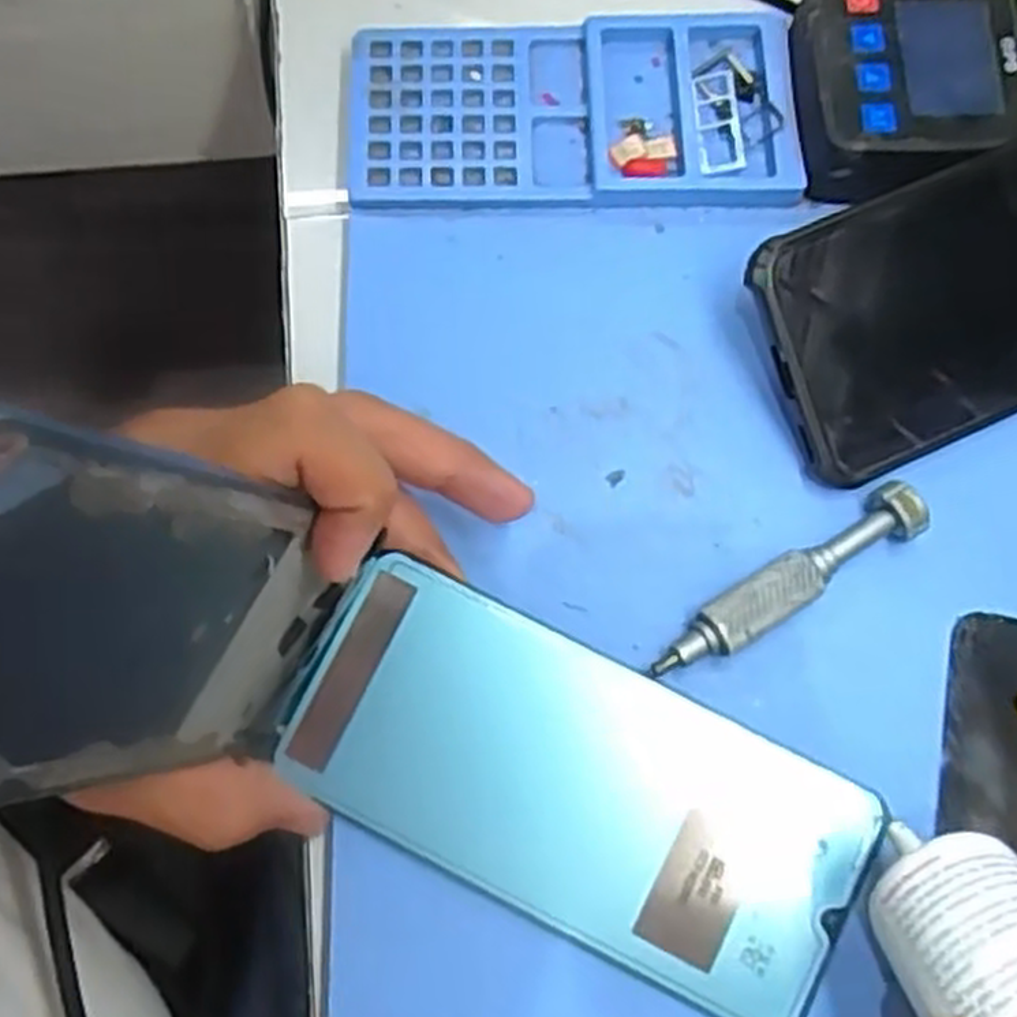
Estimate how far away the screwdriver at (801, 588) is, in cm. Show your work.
Edge pixels: (648, 675), (920, 498)
Physical size across the view ≈ 9.3 cm
Apparent size = √((920 − 648)² + (675 − 498)²) = 325 px
Focal length ≈ 1070 px
Depth = focal length × physical size / apparent size = 1070 × 9.3 / 325 = 30.6 cm
